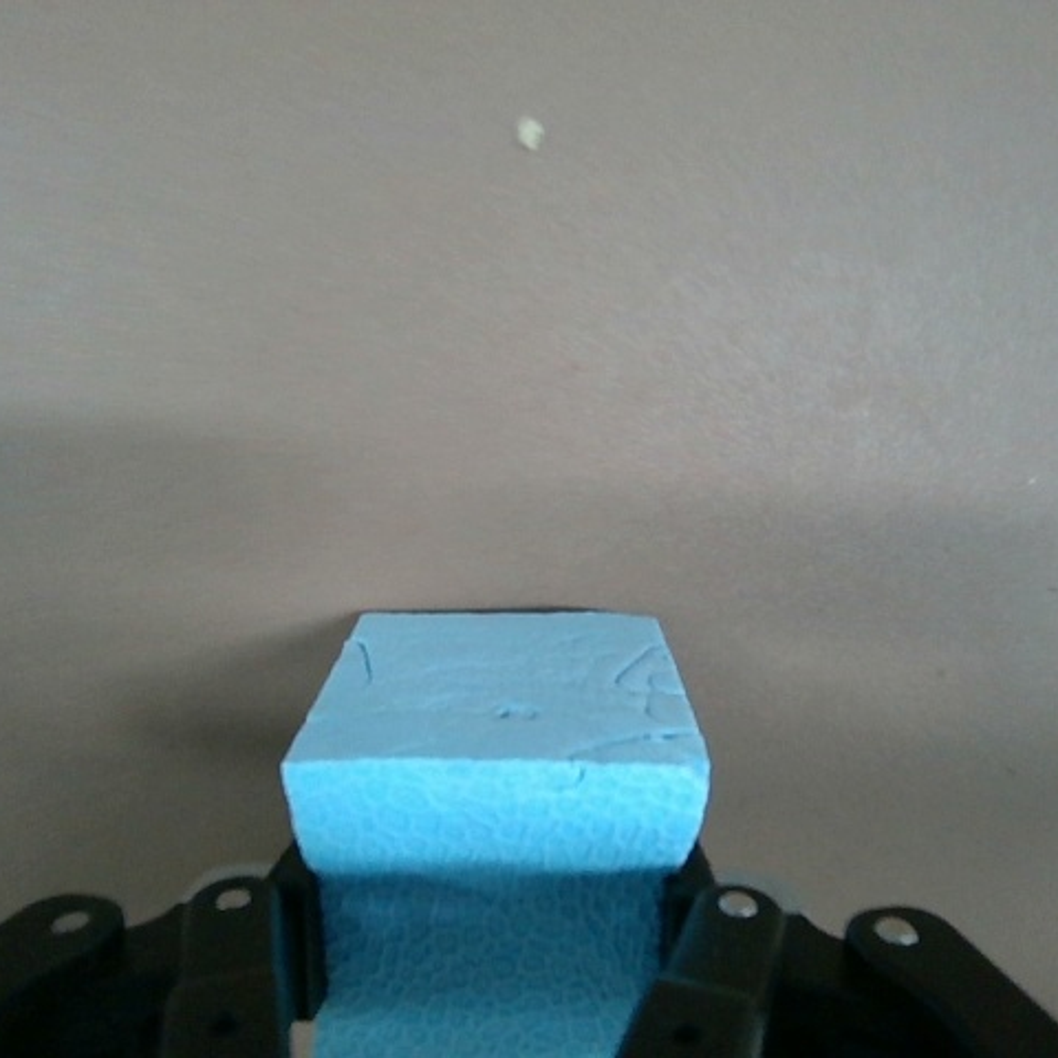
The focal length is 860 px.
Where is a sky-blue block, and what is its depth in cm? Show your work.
Position in the image: (497, 772)
Endpoints: (296, 835), (697, 835)
Apparent span = 697 - 296 = 401 px
Actual span ≈ 5.8 cm
Depth = focal length × actual span / apparent span = 860 × 5.8 / 401 = 12.4 cm
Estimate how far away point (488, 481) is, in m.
0.172
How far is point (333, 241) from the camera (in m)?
0.160
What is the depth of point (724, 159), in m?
0.171
